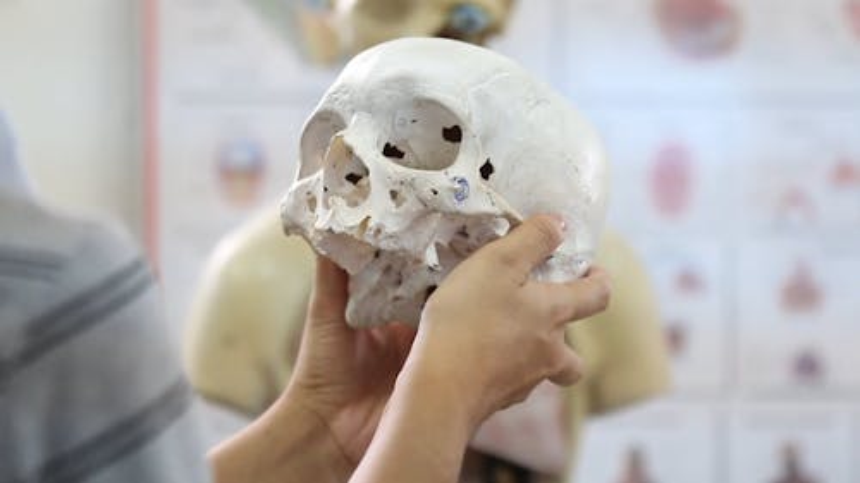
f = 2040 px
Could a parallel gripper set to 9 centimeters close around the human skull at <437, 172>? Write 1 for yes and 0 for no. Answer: 0
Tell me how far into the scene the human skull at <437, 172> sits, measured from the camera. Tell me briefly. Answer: Depth: 102.2 centimeters.
